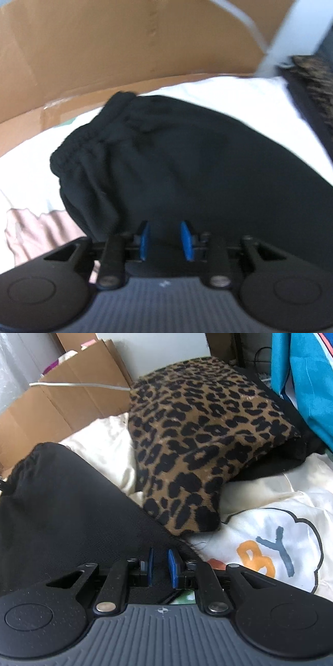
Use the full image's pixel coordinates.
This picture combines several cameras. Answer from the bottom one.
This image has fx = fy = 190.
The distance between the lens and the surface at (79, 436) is 43.1 centimetres.
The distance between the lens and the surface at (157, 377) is 29.1 centimetres.
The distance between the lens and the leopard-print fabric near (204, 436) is 19.8 centimetres.
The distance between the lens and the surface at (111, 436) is 36.6 centimetres.
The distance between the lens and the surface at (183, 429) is 20.1 centimetres.
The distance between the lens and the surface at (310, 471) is 18.6 centimetres.
